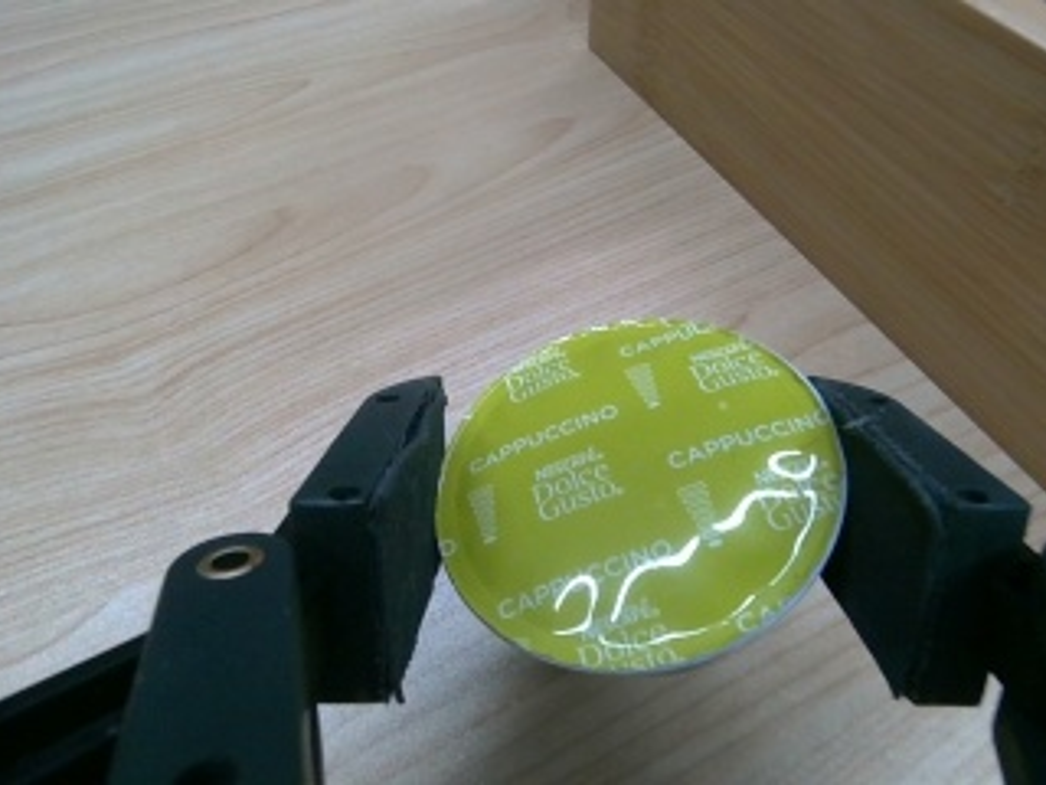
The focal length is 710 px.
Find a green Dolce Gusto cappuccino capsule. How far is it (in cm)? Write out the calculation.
Position in the image: (642, 498)
Opposite edges: (439, 497), (841, 497)
Size in the image = 841 - 439 = 402 px
Actual size: about 4.5 cm
Depth = focal length * actual size / size in the image = 710 * 4.5 / 402 = 7.9 cm
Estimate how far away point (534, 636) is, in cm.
7.1
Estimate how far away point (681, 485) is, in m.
0.08
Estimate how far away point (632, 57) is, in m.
0.23
